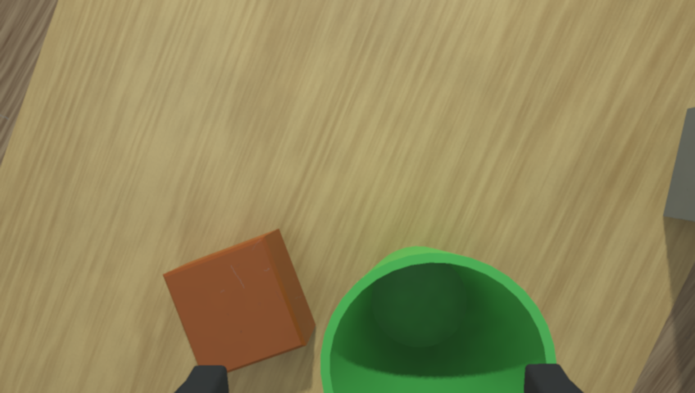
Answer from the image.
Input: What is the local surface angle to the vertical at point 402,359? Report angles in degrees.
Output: 8
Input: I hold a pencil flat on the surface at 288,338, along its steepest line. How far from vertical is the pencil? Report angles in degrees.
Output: 90
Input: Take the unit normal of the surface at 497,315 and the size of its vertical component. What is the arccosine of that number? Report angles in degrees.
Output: 82
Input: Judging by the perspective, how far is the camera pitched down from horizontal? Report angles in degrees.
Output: 84
